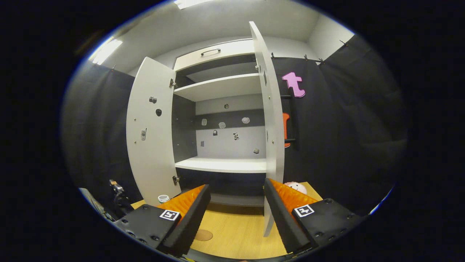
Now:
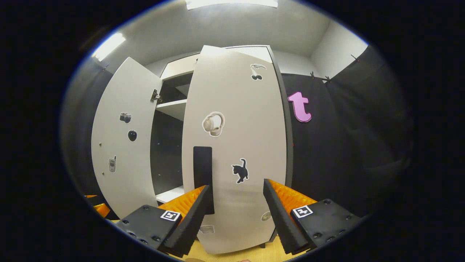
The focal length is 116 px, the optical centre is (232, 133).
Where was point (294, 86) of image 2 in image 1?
[287, 67]
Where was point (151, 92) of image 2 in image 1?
[169, 81]
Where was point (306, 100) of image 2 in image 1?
[300, 79]
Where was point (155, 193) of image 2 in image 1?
[175, 161]
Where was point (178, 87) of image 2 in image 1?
[188, 75]
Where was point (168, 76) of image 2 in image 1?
[179, 68]
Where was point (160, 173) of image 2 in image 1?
[178, 143]
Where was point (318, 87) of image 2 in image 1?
[312, 68]
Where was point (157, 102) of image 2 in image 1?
[174, 87]
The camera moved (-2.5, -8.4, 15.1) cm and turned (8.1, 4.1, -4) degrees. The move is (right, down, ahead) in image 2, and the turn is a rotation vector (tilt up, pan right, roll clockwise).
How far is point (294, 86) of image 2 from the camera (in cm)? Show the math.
In image 1: (287, 67)
Lens distortion: too large to triangulate
Depth by eye ≈ 82.2 cm
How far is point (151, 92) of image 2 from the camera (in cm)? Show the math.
In image 1: (169, 81)
Lens distortion: too large to triangulate
Depth by eye ≈ 37.2 cm
